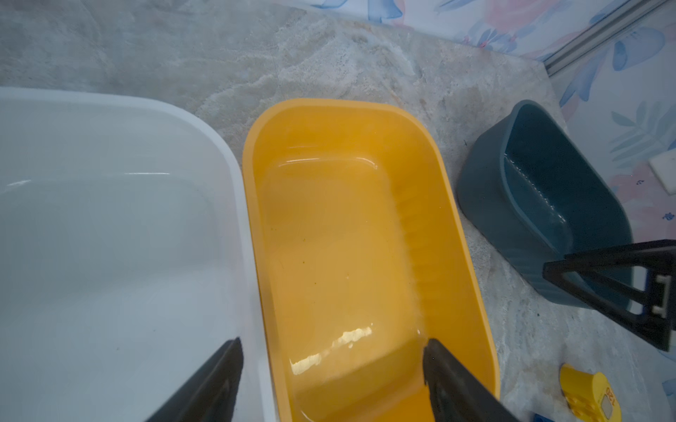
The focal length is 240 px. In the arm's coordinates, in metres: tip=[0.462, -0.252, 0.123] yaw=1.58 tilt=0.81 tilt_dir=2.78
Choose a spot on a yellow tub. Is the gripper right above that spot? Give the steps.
Yellow tub: at (367, 280)
Where the gripper would land: (283, 321)
Error right in the image: about 0.078 m
Error up in the image: about 0.030 m
Image right, in the arm's axes = (cos(yaw), sin(yaw)) = (cos(1.58), sin(1.58)) = (-0.009, 1.000)
Image up, in the arm's axes = (-sin(yaw), cos(yaw)) = (-1.000, -0.009)
Move = error right * image right + error up * image up = 0.078 * (-0.009, 1.000) + 0.030 * (-1.000, -0.009) = (-0.031, 0.078) m
Target = tip + move = (0.462, -0.252) + (-0.031, 0.078) = (0.431, -0.174) m
Distance to move = sqrt((-0.031)^2 + 0.078^2) = 0.084 m
Lined up (within 0.02 m)? 0.084 >= 0.02, so no
